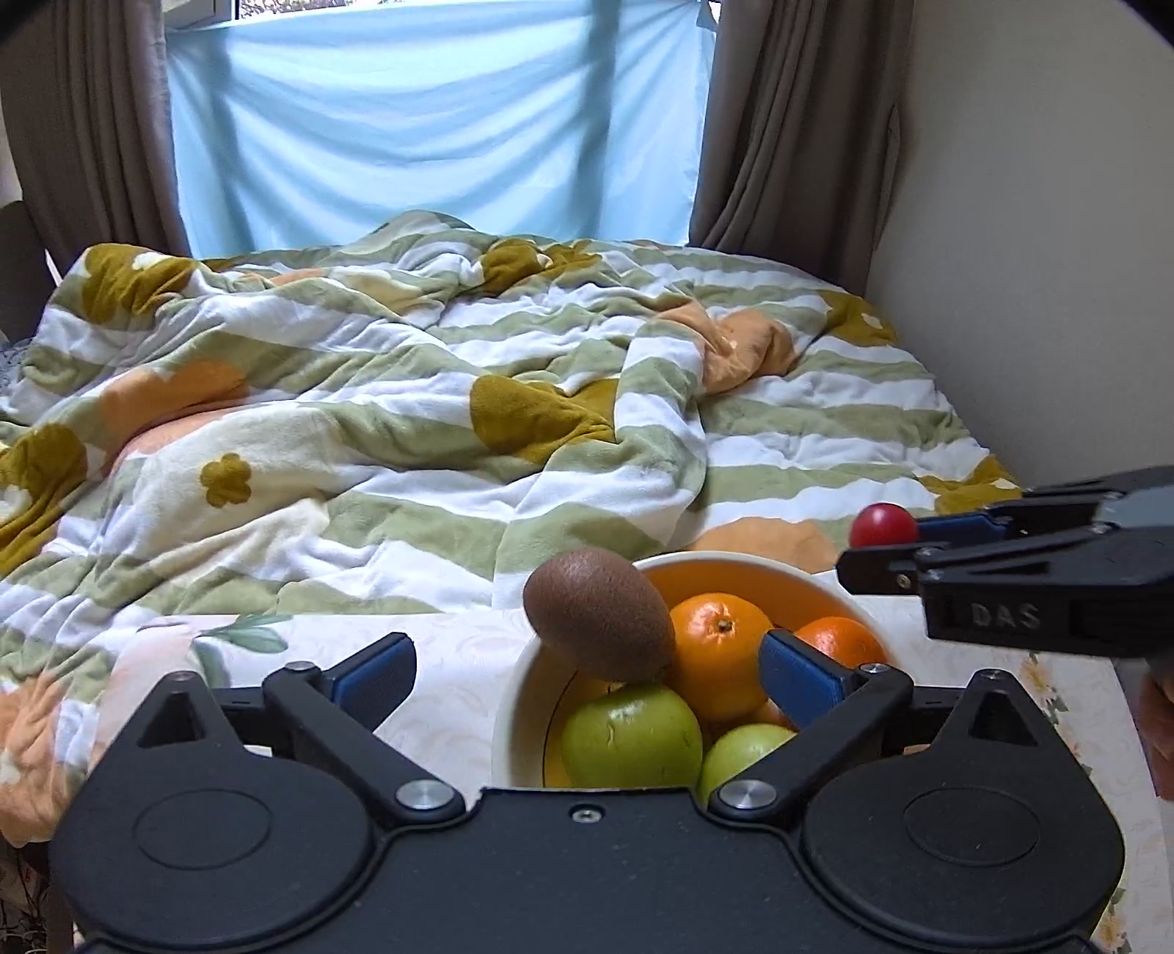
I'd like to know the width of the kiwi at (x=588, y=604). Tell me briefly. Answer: Looks like 43 mm.
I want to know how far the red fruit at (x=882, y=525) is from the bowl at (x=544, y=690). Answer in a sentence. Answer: They're about 153 mm apart.
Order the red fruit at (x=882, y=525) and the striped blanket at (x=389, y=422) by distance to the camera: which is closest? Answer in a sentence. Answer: Pretty sure it's the red fruit.
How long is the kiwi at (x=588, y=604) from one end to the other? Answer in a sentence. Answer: I make the kiwi at (x=588, y=604) about 64 mm.
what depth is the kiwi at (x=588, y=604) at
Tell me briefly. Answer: 199 mm.
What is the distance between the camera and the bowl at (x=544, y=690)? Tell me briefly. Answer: Somewhere near 219 mm.
